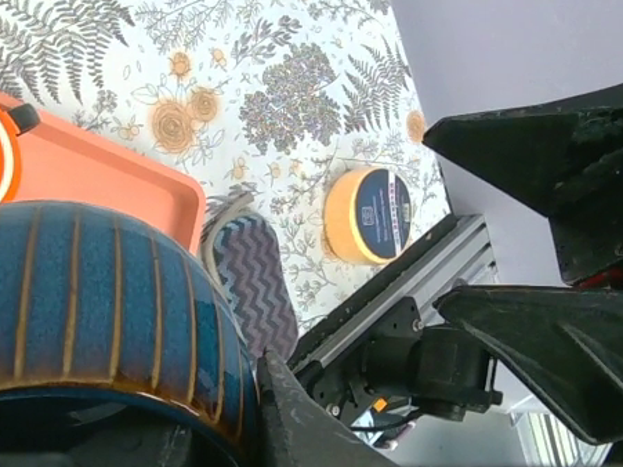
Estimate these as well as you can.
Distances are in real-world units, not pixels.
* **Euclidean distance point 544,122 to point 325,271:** 39.7 centimeters.
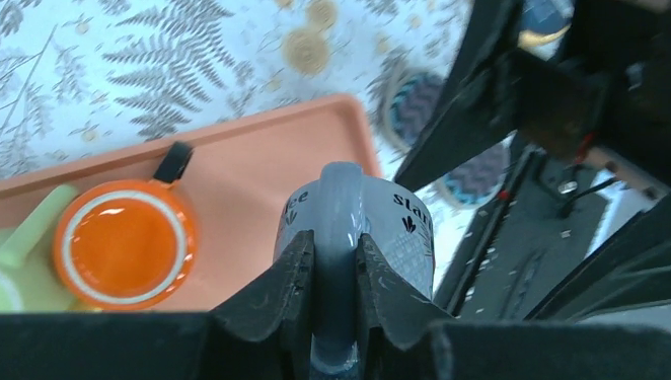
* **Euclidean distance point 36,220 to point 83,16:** 18.6 centimeters.
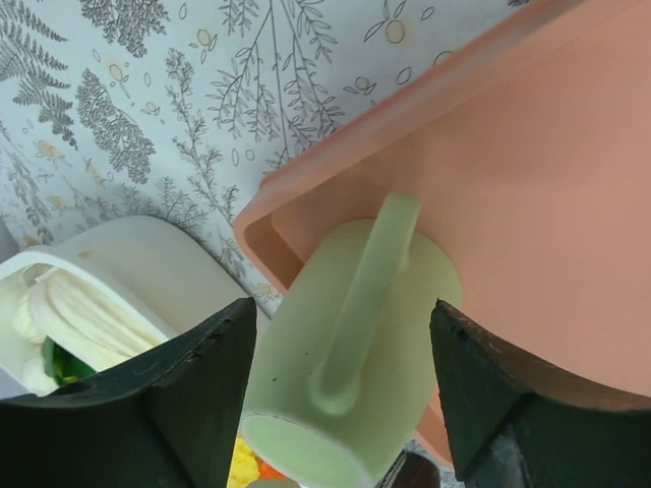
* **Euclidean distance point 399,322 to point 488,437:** 8.7 centimeters.
